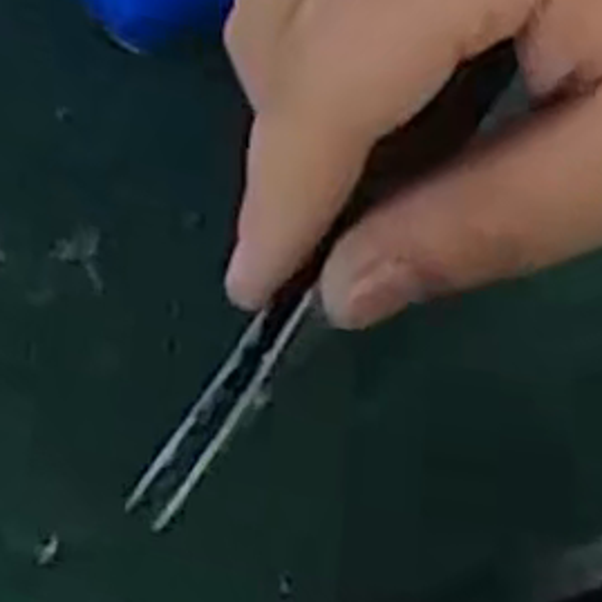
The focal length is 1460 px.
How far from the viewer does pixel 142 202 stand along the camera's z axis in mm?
311

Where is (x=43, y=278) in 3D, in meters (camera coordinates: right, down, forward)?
(-0.052, -0.005, 0.303)

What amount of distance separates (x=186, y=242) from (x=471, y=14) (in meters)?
0.113

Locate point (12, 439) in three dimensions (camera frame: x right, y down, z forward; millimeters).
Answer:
(-53, 25, 281)

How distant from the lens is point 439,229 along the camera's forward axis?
22.2cm

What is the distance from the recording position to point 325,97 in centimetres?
21.4

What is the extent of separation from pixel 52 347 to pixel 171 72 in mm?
69

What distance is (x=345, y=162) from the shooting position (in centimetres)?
21.9

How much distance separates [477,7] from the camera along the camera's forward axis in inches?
8.11

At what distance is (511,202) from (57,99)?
0.140 meters

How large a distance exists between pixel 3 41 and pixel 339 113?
0.144m

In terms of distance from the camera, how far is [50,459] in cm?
27.8

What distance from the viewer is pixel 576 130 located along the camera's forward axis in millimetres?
216

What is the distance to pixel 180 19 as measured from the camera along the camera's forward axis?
319mm

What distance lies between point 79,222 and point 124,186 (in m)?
0.012

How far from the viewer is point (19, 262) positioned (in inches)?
12.02

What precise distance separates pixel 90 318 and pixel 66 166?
0.041 m

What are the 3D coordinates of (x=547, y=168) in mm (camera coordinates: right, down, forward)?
(37, -20, 218)
